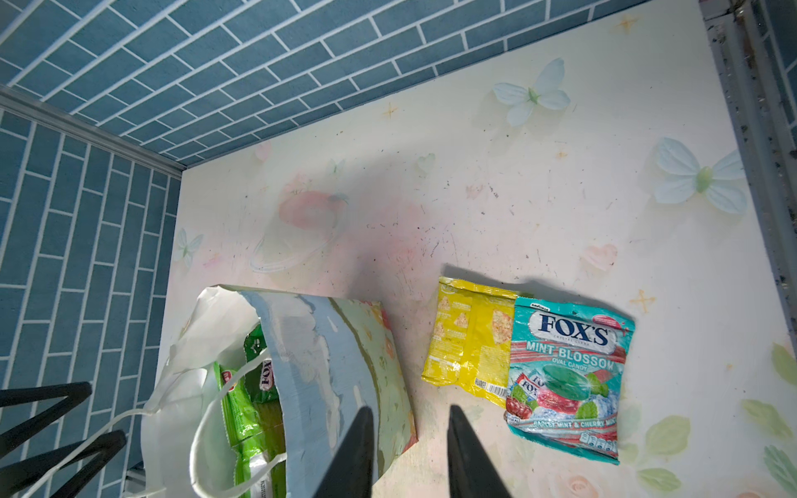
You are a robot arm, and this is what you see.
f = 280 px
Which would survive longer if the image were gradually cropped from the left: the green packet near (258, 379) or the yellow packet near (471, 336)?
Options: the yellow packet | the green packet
the yellow packet

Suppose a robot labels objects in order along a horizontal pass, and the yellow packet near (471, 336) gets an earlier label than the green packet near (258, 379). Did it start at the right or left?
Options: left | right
right

